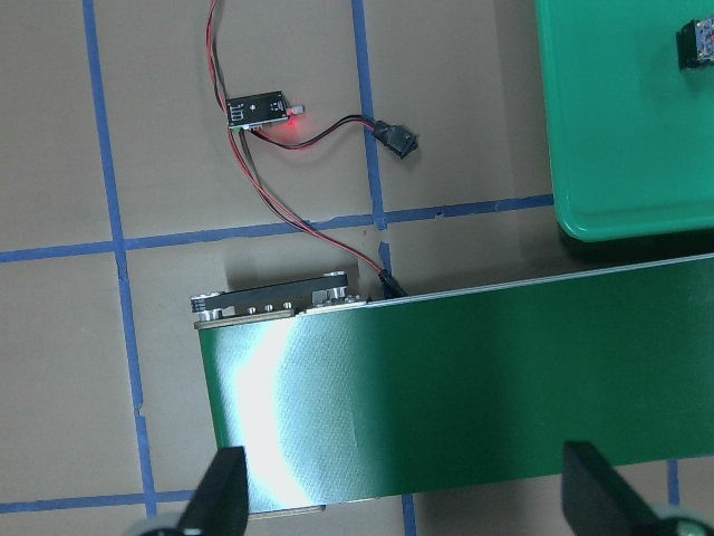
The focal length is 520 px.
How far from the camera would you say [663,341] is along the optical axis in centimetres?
39.0

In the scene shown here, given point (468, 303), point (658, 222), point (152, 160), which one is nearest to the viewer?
point (468, 303)

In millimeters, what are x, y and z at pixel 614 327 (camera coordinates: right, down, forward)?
(190, 46, 390)

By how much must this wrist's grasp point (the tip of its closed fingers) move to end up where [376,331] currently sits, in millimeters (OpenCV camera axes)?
(-1, -10, 231)

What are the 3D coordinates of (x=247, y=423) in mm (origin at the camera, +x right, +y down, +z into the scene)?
(-88, 120, 397)

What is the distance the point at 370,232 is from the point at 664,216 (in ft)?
0.83

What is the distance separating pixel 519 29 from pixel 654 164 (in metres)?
0.17

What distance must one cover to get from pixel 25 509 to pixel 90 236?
10.80 inches

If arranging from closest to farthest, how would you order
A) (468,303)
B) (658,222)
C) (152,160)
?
(468,303)
(658,222)
(152,160)

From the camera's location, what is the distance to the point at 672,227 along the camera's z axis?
429mm

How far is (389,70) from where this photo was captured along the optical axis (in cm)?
45.6

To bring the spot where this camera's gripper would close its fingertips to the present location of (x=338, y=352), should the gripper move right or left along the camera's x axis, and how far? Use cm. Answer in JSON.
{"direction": "left", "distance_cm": 3.0}

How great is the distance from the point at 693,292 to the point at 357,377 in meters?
0.26

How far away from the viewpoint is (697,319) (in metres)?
0.39

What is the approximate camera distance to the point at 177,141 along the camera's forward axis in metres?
0.47

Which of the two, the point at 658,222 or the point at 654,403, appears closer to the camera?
the point at 654,403

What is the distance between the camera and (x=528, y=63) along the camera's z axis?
0.45 meters

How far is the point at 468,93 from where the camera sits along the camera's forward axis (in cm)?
45.4

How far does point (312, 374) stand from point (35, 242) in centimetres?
29.8

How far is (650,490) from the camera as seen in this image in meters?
0.47

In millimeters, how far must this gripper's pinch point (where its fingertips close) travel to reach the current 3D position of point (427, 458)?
254

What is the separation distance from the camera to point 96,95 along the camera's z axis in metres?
0.47

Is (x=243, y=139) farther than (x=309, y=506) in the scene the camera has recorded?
Yes

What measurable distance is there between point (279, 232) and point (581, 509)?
372 millimetres

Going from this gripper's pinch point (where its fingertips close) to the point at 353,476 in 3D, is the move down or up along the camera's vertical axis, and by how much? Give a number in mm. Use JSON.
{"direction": "down", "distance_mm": 102}

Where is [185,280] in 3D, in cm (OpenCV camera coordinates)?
(-16.2, 1.3, 47.4)

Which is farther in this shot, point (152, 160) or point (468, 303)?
point (152, 160)
